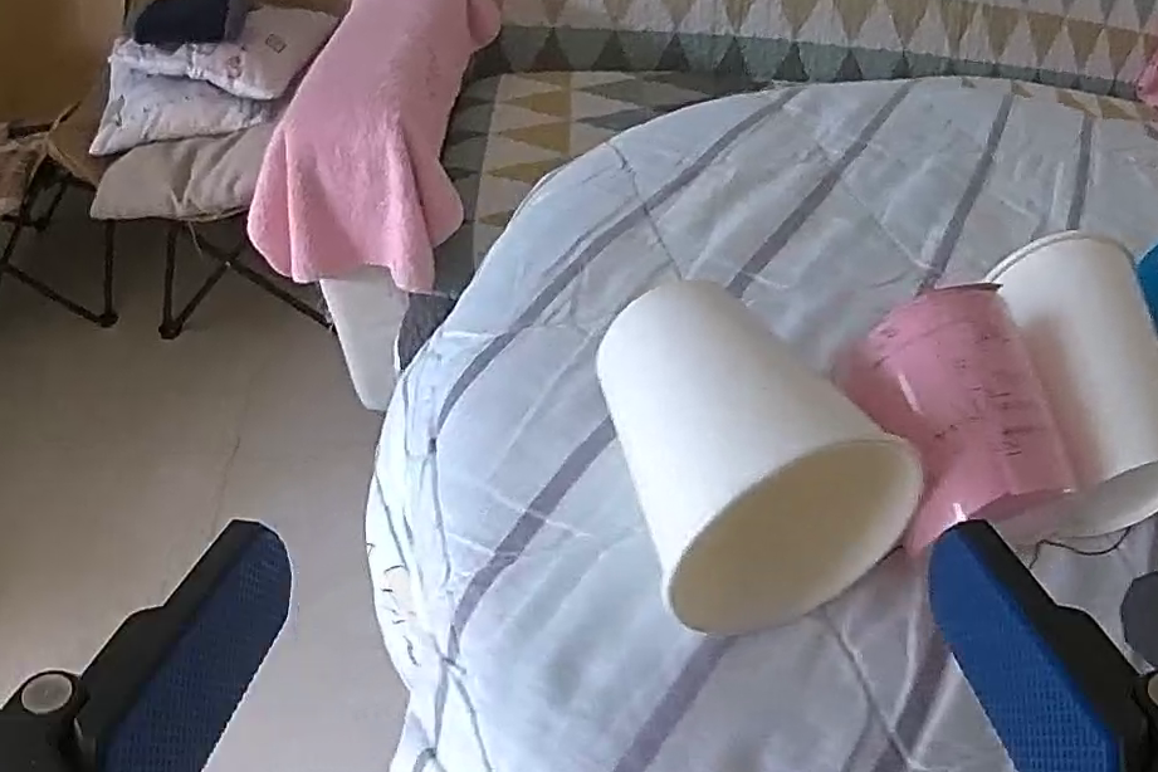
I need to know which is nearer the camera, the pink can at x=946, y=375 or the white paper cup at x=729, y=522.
white paper cup
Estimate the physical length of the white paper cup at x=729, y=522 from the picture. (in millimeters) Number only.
97
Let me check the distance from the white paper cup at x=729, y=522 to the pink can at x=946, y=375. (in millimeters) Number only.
76
